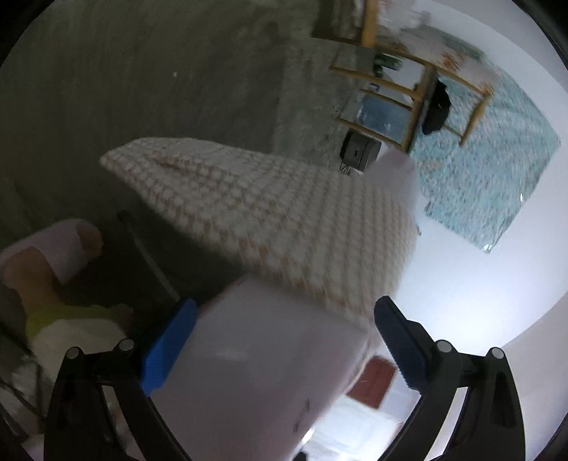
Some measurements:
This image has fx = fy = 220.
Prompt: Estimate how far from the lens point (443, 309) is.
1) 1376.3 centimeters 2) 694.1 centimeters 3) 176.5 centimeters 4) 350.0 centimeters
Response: 3)

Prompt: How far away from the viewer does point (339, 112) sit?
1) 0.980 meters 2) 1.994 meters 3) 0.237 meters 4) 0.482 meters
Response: 1)

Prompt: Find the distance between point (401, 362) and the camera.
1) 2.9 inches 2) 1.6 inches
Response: 1)

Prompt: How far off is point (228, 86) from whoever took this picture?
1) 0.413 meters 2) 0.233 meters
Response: 1)

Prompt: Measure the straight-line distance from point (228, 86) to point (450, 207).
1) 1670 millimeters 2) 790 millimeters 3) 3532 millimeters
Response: 1)

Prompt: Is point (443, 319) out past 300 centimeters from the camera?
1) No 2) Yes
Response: 1)

